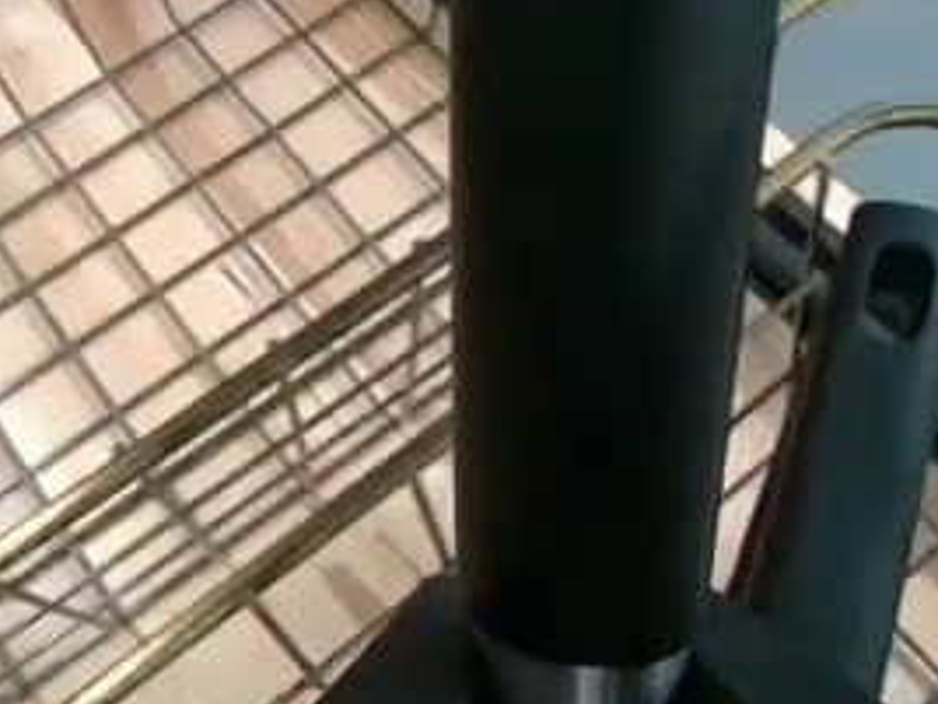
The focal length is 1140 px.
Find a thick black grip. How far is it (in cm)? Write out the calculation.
Pixel: (838, 506)
Opposite edges: (787, 427), (930, 458)
Size in the image = √((930 − 787)² + (458 − 427)²) = 146 px
Physical size ≈ 2.4 cm
Distance from the camera = focal length × physical size / size in the image = 1140 × 2.4 / 146 = 18.7 cm
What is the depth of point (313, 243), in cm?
32.5
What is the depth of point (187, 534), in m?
0.292
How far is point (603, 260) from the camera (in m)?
0.069
